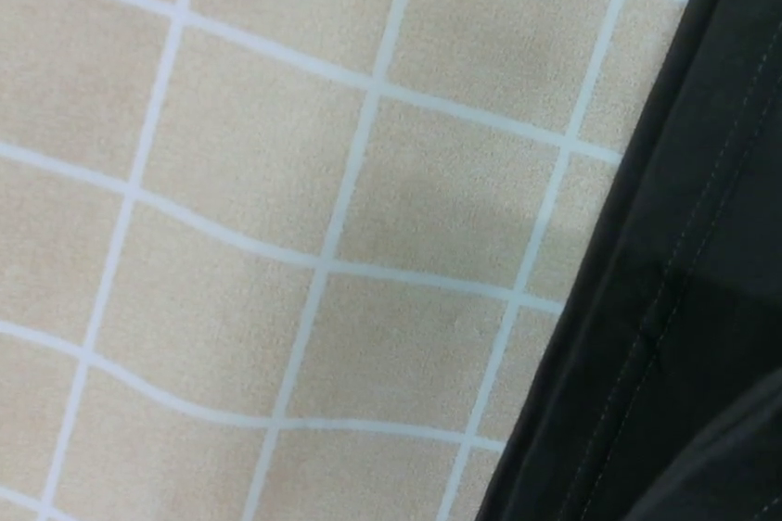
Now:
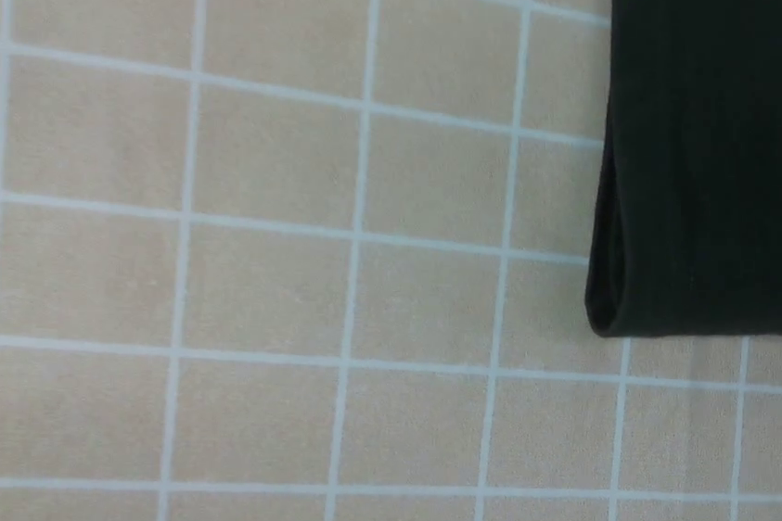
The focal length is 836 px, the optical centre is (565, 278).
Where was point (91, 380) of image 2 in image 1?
out of view
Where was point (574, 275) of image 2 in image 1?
out of view
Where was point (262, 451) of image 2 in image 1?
out of view
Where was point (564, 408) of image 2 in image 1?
out of view
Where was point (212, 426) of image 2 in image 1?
out of view
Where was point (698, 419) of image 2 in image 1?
out of view
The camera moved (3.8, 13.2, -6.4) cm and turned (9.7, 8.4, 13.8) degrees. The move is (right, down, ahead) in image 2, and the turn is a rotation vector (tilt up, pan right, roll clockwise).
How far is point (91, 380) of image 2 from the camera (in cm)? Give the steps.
Same point in image 1: out of view, so can't triangulate
Depth ≈ 24.3 cm
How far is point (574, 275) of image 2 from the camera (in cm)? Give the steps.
Same point in image 1: out of view, so can't triangulate
Depth ≈ 29.0 cm
